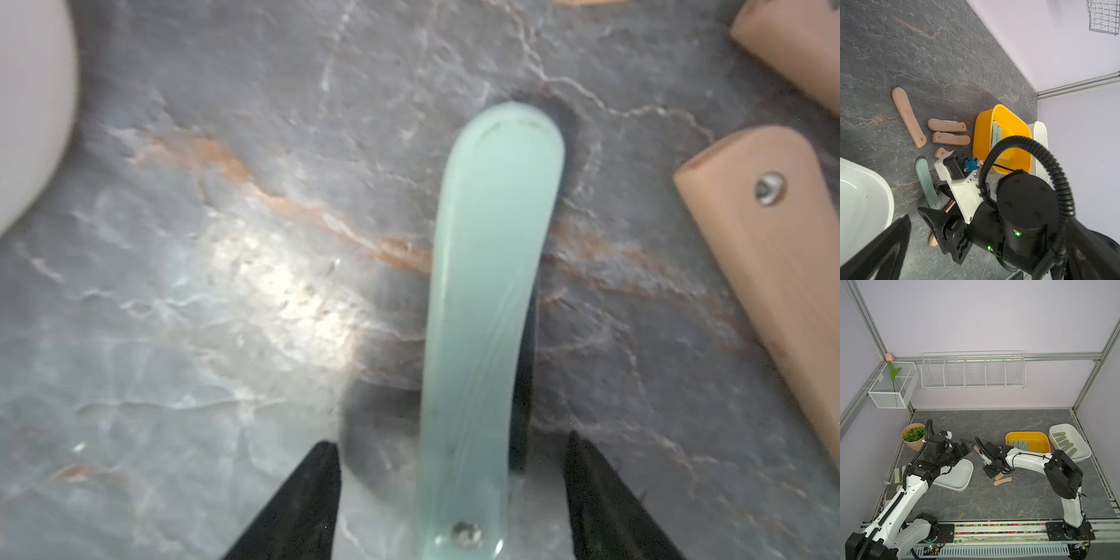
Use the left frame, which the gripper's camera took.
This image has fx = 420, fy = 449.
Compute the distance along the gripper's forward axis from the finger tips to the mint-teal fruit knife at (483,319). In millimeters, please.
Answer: 6 millimeters
